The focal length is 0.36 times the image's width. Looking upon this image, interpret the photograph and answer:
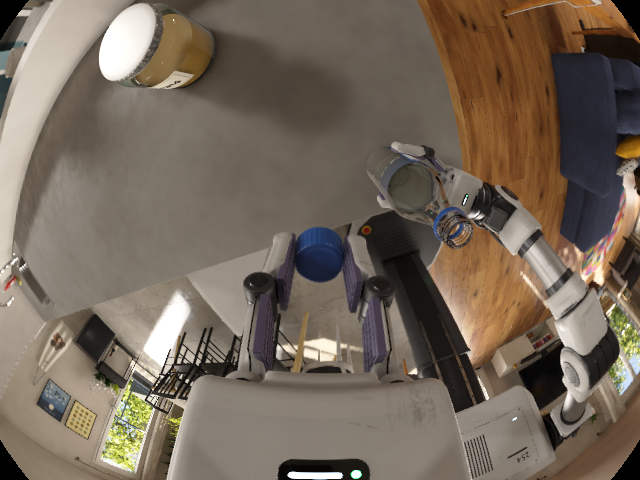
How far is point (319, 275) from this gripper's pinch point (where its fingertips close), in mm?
8

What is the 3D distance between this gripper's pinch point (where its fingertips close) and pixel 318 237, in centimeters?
1.6

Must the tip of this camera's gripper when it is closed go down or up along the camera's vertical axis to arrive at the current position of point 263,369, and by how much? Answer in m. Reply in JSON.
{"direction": "down", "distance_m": 0.033}

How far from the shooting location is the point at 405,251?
48.27 inches

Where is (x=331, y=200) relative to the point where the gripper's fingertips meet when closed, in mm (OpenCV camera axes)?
(20, -81, 248)

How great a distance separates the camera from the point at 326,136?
328 millimetres

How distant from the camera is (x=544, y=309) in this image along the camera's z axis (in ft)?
6.918

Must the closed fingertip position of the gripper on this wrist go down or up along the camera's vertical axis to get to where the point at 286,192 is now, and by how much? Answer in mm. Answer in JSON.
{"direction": "up", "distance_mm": 94}

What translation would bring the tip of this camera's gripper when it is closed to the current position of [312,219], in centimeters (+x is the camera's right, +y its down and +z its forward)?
(-1.3, -5.0, 26.7)

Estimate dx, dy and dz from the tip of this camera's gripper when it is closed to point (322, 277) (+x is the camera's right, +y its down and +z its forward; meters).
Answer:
(0.002, 0.009, 0.003)

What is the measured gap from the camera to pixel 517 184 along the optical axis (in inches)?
48.51

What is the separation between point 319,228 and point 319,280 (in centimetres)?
3.2

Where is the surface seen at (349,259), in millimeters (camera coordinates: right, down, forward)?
(16, 11, 123)

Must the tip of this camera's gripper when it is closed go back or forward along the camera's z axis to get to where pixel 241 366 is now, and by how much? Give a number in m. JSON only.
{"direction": "back", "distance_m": 0.065}

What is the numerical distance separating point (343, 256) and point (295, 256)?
1.10 inches

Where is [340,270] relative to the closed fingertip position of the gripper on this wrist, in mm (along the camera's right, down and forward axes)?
(13, 4, 0)

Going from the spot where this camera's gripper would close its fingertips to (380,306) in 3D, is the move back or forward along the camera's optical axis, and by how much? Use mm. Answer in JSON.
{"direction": "back", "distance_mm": 45}

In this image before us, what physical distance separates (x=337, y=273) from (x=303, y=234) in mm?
32

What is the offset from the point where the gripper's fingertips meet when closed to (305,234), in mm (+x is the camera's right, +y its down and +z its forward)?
(-8, -17, 2)

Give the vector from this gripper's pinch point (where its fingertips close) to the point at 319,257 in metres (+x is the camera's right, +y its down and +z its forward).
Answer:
(0.000, -0.004, -0.005)
